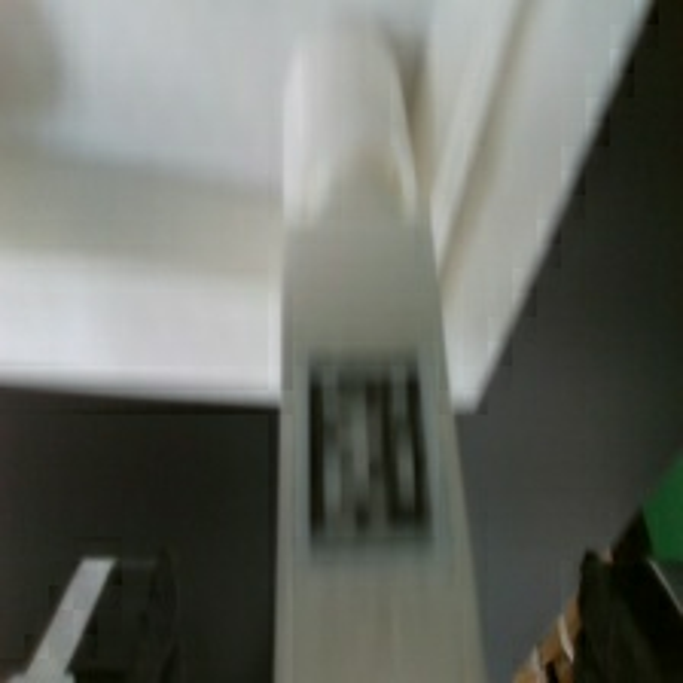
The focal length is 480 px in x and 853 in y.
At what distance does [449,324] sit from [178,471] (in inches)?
5.05

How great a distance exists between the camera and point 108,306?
127 mm

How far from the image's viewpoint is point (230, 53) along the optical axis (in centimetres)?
12.5

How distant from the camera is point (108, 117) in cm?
13.1

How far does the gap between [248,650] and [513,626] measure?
0.172 meters

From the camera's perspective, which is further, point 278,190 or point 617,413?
point 617,413

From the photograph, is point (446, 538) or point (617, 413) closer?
point (446, 538)

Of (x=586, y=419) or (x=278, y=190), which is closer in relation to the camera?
(x=278, y=190)

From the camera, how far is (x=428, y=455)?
0.277ft

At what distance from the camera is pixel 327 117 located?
11.0 cm

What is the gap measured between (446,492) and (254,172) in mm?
85

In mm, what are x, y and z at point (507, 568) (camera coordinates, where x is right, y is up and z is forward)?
(94, -76, 280)

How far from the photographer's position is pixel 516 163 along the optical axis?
116 mm

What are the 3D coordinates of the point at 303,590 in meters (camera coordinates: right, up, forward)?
(-0.007, -0.023, 0.078)

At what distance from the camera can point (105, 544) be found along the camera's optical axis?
0.230 metres

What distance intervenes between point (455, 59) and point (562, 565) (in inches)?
9.07

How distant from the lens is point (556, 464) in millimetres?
234
